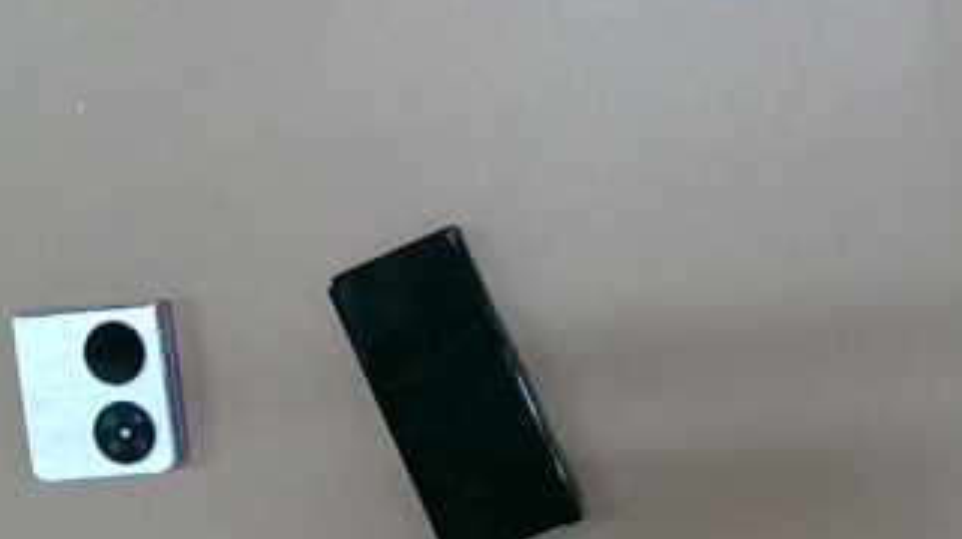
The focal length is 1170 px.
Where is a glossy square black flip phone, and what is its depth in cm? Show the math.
Location: (439, 357)
Edge pixels: (391, 427), (522, 369)
Size in pixels = sqrt((522 - 391)^2 + (427 - 369)^2) = 143 px
Physical size ≈ 7.1 cm
Distance = focal length * physical size / size in pixels = 1170 * 7.1 / 143 = 58.1 cm
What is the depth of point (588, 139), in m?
0.56
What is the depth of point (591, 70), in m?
0.56
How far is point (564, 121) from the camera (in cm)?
56.1
